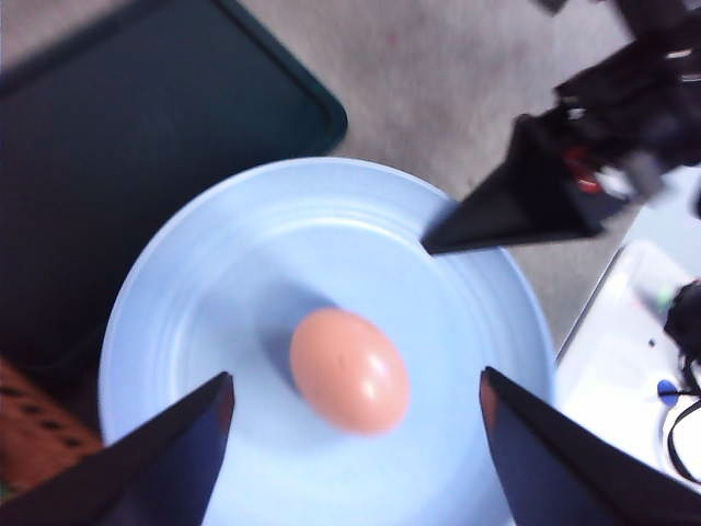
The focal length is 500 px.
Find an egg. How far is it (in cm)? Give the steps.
Location: (348, 372)
Edges: (300, 323), (399, 422)
Size in the image = √((399 - 300)² + (422 - 323)²) = 140 px
True size ≈ 6.0 cm
Depth = focal length × true size / size in the image = 500 × 6.0 / 140 = 21.4 cm
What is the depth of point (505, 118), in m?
0.429
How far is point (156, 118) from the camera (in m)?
0.326
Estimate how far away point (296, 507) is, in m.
0.233
